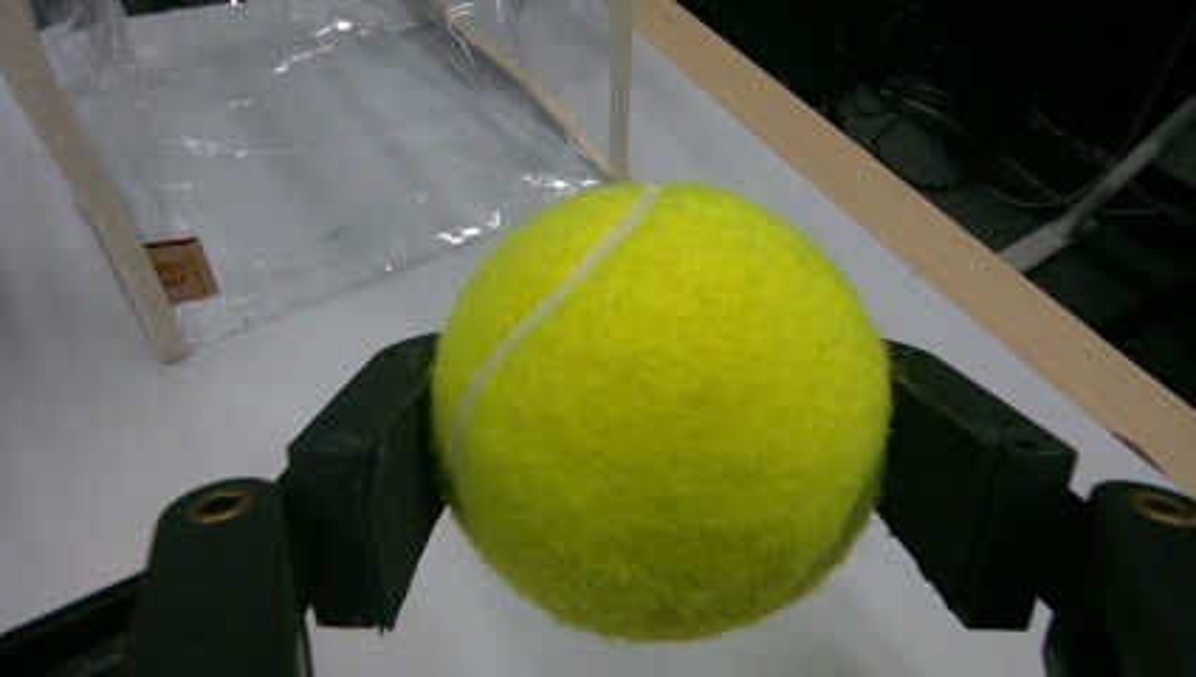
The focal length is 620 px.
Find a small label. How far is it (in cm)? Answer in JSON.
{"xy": [181, 269], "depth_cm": 23.4}
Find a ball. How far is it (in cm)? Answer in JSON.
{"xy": [664, 410], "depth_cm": 6.7}
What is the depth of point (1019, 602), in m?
0.071
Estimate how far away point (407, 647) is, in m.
0.211
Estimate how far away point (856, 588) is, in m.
0.247
